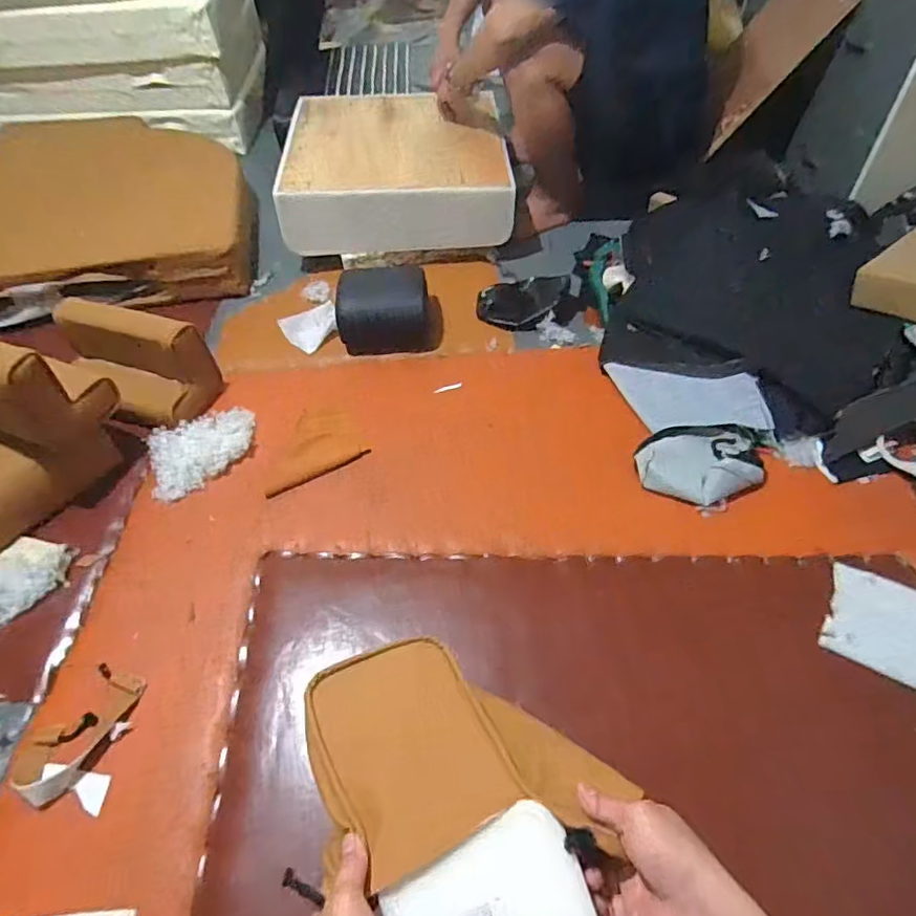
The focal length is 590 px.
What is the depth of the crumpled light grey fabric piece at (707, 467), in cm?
100.4
